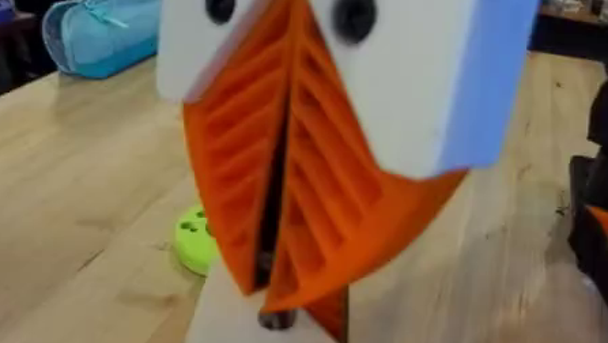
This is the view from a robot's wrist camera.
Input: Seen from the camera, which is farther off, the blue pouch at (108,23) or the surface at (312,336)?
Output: the blue pouch at (108,23)
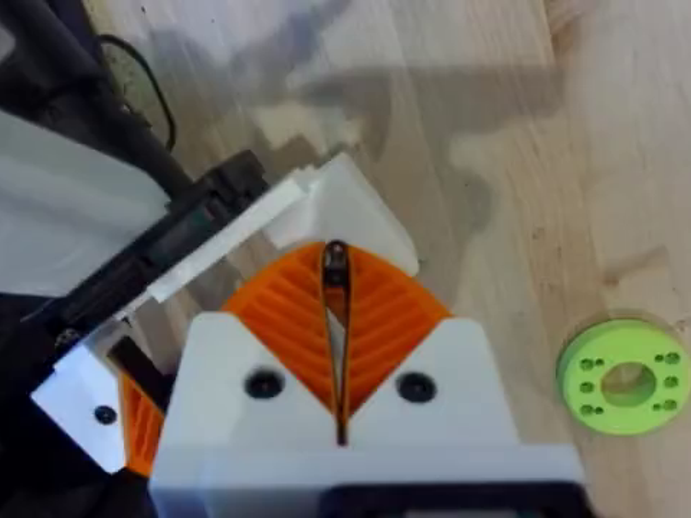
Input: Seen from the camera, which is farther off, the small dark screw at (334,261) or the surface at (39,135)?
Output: the small dark screw at (334,261)
